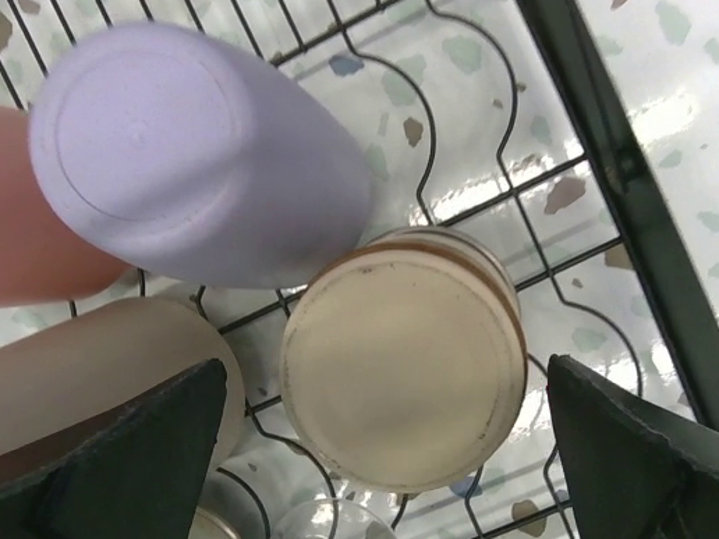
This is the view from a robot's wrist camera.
What's the distance from the claw tips to the upturned brown-banded beige tumbler @ column 404, row 366, in millimetres? Tell me briefly.
Looks like 13 mm.
